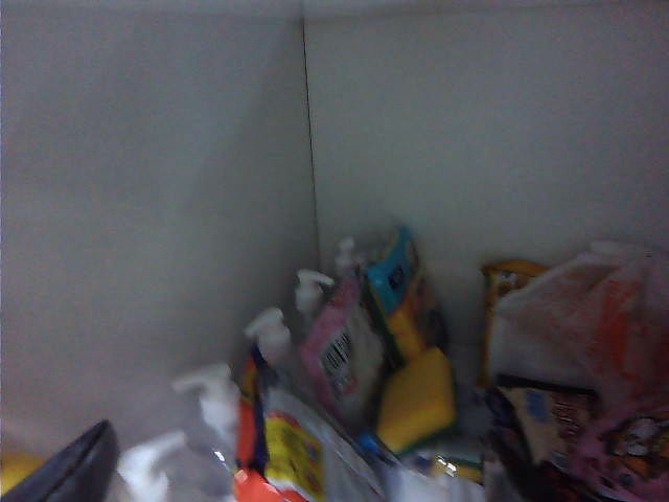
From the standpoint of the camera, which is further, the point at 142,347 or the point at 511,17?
the point at 511,17

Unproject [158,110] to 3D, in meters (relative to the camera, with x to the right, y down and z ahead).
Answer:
(-0.128, -0.098, 0.335)

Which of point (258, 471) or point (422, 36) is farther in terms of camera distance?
point (422, 36)

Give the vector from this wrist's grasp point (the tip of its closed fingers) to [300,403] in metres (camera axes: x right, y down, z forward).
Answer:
(-0.021, 0.076, 0.256)

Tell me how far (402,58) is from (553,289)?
10.97 inches

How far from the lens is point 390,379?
48.0cm

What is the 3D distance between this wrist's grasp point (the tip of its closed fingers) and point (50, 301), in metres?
0.231

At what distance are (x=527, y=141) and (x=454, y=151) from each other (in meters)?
0.072

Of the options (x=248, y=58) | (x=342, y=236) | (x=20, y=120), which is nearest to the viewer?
(x=20, y=120)

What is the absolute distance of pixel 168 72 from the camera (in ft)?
1.120

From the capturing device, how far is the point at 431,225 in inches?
21.51

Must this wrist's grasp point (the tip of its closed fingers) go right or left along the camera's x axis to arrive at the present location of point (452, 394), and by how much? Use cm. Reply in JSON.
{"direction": "right", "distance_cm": 10.5}

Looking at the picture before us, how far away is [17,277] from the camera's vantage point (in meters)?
0.250

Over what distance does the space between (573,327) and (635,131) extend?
19.0 centimetres

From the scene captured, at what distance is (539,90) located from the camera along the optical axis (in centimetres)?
45.9

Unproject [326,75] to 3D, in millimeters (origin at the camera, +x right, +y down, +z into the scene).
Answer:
(-15, -193, 529)

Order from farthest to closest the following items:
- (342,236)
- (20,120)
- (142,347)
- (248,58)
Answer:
(342,236), (248,58), (142,347), (20,120)

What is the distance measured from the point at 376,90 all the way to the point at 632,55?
0.784 feet

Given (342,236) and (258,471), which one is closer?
(258,471)

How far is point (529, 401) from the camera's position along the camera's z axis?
0.428 meters

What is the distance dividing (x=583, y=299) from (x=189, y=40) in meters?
0.409

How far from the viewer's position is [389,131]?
526 mm

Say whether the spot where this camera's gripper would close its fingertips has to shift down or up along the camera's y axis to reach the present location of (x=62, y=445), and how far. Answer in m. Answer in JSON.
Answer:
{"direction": "down", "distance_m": 0.077}

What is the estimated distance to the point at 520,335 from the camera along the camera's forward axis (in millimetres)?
472

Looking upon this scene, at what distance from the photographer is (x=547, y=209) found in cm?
49.5

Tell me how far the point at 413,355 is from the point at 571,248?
0.655 ft

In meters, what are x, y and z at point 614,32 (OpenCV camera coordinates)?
(0.244, -0.193, 0.424)
